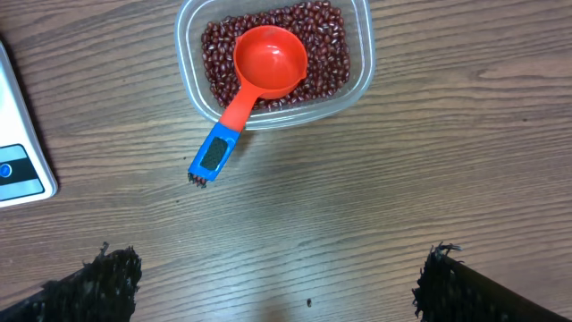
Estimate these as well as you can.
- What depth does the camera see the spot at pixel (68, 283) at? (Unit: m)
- around 0.07 m
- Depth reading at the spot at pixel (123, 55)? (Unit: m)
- around 0.30 m
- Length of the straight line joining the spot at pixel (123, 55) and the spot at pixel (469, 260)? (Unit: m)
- around 0.46 m
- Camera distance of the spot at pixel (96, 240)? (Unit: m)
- around 0.33 m
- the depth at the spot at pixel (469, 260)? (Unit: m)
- around 0.36 m
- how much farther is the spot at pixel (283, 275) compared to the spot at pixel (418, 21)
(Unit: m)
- around 0.05 m
